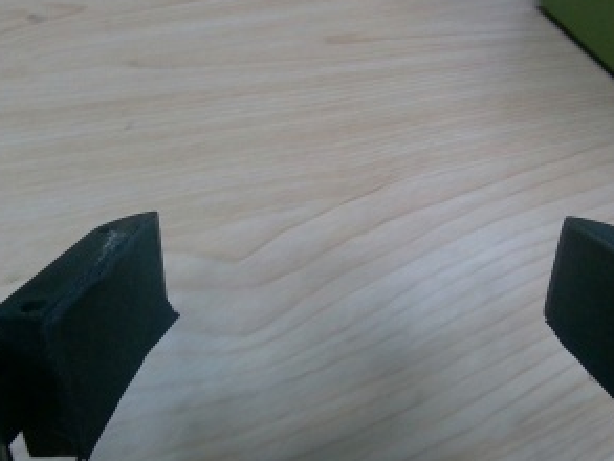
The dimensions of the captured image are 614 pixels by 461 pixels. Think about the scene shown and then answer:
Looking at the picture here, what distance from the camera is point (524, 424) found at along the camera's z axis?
0.12 m

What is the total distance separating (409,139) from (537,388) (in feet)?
0.33

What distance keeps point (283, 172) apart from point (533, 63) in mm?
142

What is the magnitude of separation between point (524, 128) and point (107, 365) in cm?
18.1

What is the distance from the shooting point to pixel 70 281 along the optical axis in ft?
0.21

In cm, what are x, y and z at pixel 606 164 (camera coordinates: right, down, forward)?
(12.1, -2.7, 18.0)

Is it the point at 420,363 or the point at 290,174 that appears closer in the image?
the point at 420,363

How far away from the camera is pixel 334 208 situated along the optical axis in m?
0.16

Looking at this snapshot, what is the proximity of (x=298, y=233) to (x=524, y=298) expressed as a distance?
0.245 ft

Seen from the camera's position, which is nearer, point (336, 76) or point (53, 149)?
point (53, 149)

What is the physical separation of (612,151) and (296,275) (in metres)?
0.14

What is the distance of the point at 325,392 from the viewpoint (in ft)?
0.40

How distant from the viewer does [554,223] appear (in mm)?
160

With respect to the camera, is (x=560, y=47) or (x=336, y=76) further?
(x=560, y=47)

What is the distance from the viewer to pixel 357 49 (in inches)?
8.35

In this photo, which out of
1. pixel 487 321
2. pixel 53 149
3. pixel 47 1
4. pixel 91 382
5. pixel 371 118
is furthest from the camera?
pixel 47 1

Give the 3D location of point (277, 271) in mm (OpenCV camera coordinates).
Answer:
(-9, 13, 142)

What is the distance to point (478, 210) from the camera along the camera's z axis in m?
0.16

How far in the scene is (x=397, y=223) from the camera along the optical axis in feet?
0.51

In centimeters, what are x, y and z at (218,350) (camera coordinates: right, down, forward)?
(-2.4, 3.3, 12.6)

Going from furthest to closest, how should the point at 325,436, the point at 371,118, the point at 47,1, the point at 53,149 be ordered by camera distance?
the point at 47,1
the point at 371,118
the point at 53,149
the point at 325,436

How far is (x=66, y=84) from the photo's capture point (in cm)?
18.4

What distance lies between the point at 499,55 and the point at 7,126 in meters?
0.22
